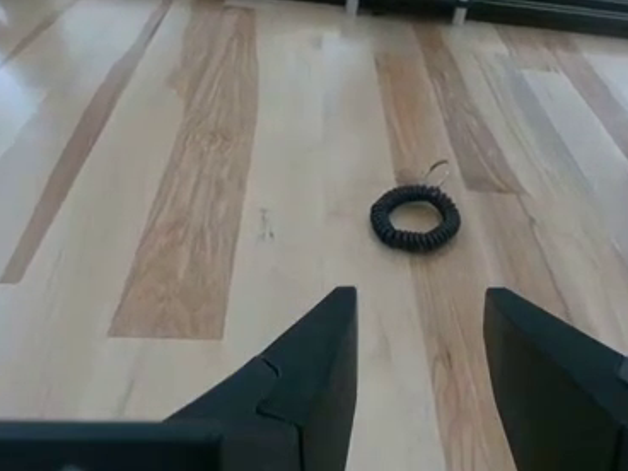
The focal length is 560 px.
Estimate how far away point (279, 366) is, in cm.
7.2
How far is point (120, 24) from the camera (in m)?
0.445
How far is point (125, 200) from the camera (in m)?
0.287
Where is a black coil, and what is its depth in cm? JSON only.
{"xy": [398, 239], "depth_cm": 28.6}
